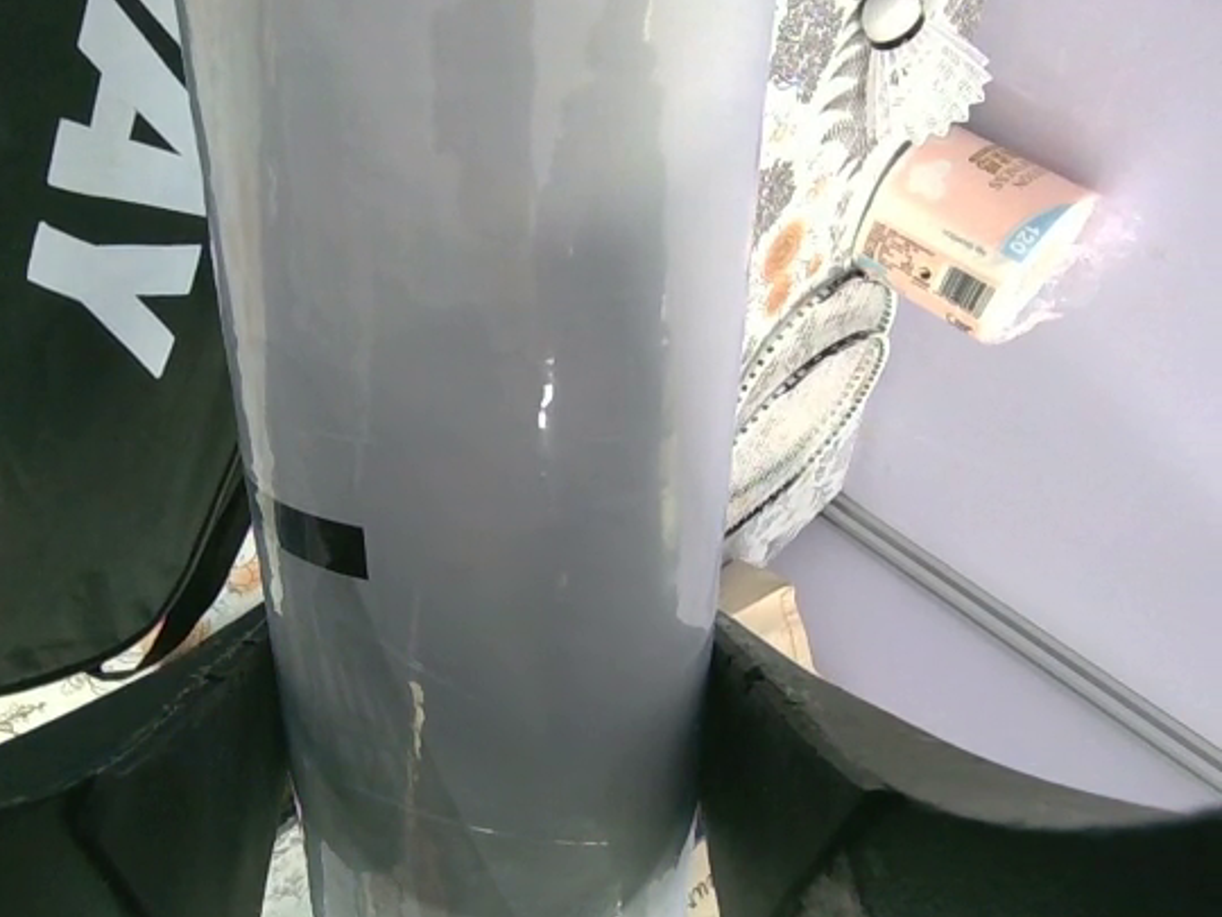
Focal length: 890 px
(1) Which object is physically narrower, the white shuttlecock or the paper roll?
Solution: The white shuttlecock.
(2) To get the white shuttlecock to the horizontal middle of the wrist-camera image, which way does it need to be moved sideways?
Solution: Left.
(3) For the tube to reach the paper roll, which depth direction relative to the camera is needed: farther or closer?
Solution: Farther.
